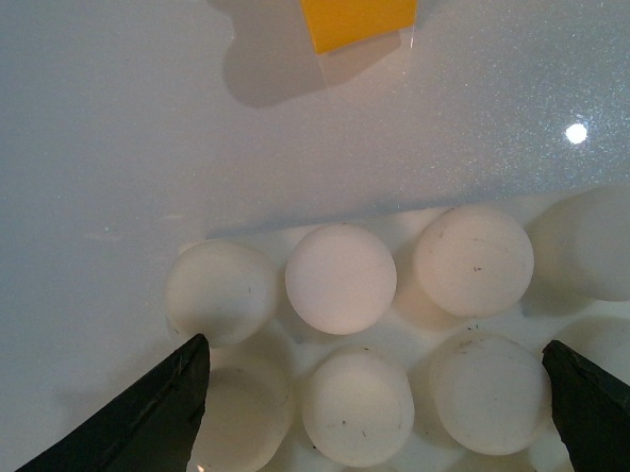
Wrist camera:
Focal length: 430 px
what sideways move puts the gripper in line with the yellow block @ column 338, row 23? Left by 0.009 m.
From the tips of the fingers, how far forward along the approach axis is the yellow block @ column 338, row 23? 0.059 m.
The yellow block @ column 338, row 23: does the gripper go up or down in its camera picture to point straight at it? Up.
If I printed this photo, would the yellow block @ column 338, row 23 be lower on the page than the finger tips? No.
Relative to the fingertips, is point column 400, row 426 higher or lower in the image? Lower.
